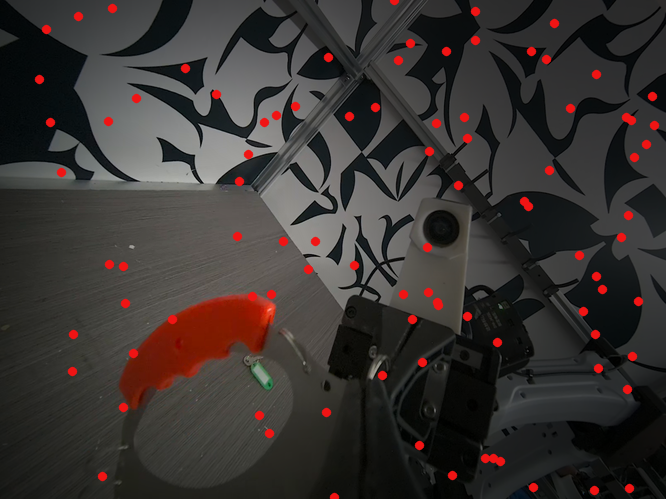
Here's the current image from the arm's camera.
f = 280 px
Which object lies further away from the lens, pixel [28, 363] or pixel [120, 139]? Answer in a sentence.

Between pixel [28, 363] and pixel [120, 139], the object deeper in the scene is pixel [120, 139].

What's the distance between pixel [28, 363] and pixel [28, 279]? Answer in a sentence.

Measured point to point, pixel [28, 363] and pixel [28, 279] are 9.3 cm apart.

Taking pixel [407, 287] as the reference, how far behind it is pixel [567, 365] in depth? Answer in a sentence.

With pixel [407, 287] set to zero depth, pixel [567, 365] sits at 14.4 cm.

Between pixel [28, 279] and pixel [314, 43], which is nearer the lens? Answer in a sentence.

The nearer to the camera, of pixel [314, 43] and pixel [28, 279], is pixel [28, 279].

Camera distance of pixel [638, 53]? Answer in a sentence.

The z-distance from the camera to pixel [638, 53] is 48.6 cm.

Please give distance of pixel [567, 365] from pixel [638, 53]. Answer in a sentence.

From pixel [567, 365] to pixel [638, 53] it is 61.9 cm.

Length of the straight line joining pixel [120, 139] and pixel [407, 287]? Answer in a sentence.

Between pixel [120, 139] and pixel [407, 287], the distance is 52.9 cm.

